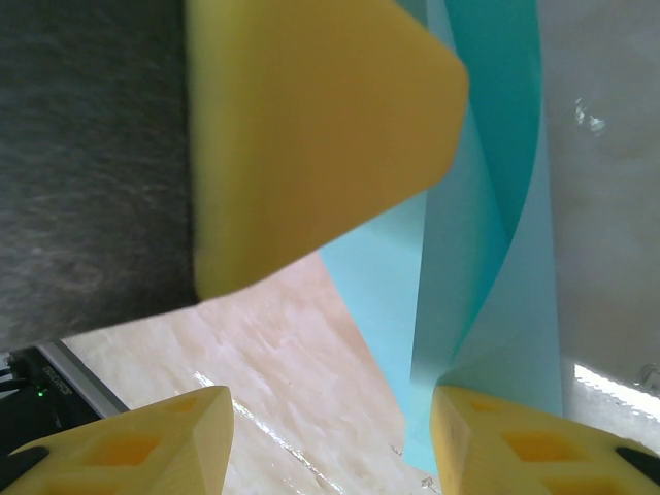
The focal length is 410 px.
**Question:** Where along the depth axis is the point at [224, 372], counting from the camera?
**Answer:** 19.9 centimetres.

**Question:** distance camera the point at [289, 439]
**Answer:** 18.3 centimetres.

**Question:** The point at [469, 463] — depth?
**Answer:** 6.9 centimetres.

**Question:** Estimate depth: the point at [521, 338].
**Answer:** 10.4 centimetres.

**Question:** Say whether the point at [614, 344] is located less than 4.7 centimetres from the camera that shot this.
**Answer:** No.

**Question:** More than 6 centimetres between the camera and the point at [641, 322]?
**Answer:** Yes.

